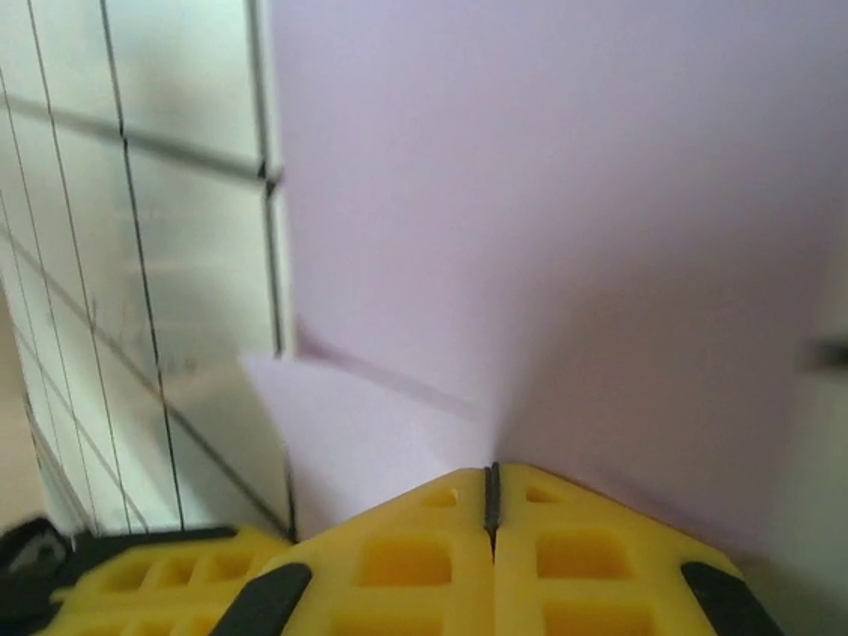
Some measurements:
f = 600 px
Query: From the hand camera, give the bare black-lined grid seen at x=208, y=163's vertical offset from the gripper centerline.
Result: Looks like 3.2 centimeters up.
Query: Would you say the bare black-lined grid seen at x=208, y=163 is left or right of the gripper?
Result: For the bare black-lined grid seen at x=208, y=163, it's left.
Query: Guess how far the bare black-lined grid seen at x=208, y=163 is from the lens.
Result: Roughly 15.2 centimeters from the viewpoint.
